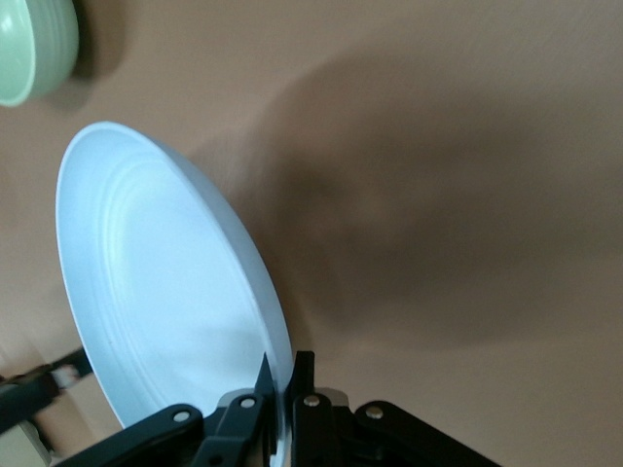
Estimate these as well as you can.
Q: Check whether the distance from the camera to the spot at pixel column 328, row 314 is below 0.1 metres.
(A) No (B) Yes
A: A
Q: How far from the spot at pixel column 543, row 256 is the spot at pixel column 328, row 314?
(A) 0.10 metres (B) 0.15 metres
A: B
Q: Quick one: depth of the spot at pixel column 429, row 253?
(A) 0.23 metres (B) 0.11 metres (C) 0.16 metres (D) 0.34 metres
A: A
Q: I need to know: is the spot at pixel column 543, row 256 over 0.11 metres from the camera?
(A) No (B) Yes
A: B
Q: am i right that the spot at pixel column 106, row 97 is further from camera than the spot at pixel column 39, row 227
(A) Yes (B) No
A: B
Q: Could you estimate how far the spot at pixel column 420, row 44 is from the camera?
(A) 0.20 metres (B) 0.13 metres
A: A
